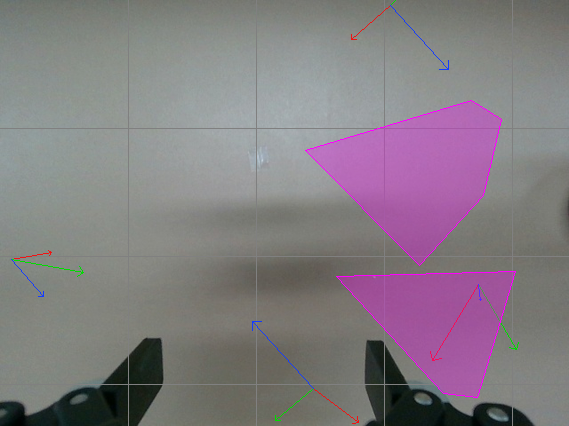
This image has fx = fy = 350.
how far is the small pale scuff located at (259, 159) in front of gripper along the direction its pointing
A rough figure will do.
282mm.
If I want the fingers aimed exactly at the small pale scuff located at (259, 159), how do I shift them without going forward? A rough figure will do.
Left: 26mm and up: 111mm.
